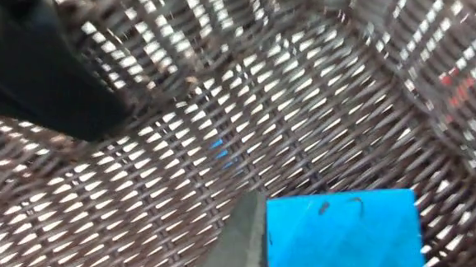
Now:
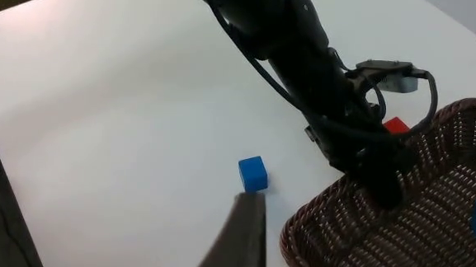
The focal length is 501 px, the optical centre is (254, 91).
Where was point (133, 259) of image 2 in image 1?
out of view
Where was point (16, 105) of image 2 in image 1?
out of view
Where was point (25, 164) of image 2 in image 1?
out of view
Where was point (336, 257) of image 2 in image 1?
out of view
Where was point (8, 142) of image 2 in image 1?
out of view
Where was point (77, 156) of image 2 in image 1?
out of view
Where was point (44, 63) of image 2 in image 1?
out of view
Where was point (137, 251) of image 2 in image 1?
out of view
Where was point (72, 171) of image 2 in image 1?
out of view
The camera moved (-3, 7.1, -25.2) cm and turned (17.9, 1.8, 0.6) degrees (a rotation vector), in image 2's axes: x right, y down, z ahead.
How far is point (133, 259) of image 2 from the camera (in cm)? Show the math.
Same point in image 1: out of view, so can't triangulate
Depth by eye ~ 54.1 cm
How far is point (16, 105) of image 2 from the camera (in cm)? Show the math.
Same point in image 1: out of view, so can't triangulate
Depth by eye ~ 68.5 cm
